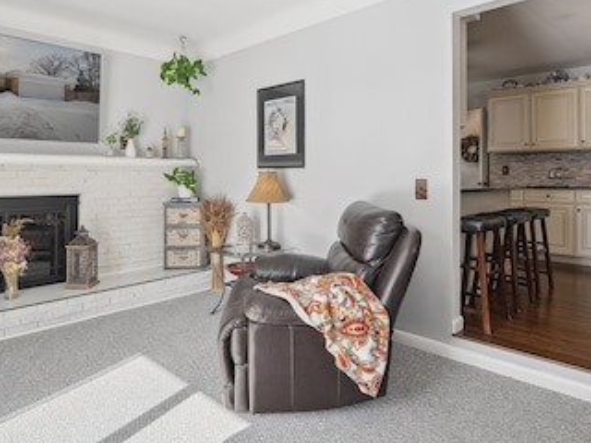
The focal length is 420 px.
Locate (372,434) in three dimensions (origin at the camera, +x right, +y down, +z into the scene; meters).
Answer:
(0.35, 0.96, 2.07)

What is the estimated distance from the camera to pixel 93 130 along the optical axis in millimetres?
4039

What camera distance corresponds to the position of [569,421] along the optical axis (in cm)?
217

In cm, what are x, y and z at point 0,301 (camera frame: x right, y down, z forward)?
(-233, 61, 341)

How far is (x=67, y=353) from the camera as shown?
294cm

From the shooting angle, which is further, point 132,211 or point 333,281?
point 132,211

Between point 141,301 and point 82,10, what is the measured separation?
2683 mm

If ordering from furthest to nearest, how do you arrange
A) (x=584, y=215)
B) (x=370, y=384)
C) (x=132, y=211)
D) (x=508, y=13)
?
(x=584, y=215) > (x=132, y=211) > (x=508, y=13) > (x=370, y=384)

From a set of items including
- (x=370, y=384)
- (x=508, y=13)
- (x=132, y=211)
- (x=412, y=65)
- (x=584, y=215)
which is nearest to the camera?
(x=370, y=384)

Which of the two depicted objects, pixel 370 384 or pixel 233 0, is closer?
pixel 370 384

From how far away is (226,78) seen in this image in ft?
14.4

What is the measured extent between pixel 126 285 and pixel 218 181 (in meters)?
1.42

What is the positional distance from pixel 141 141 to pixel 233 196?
1169 millimetres

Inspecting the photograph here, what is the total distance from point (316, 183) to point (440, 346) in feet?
5.19

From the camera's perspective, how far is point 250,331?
214 centimetres

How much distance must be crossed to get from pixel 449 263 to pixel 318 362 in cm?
128

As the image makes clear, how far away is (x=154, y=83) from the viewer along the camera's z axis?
449cm

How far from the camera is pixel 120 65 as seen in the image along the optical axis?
4.21m

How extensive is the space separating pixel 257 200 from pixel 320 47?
1.42m

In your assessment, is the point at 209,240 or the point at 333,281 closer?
the point at 333,281

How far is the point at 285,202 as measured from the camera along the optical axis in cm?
384

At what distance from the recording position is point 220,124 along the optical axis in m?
4.52

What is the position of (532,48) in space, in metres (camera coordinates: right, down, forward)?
(2.68, -1.98, 4.64)
